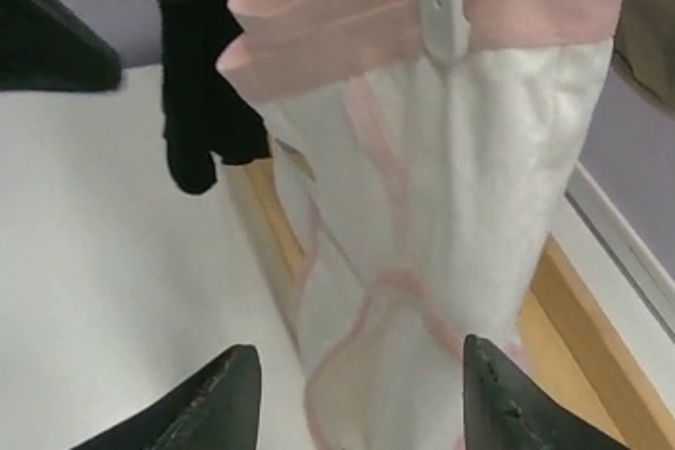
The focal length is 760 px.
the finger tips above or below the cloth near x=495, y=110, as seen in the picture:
below
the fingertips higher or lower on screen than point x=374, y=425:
higher
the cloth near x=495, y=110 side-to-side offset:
4 cm right
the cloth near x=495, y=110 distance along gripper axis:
9 cm
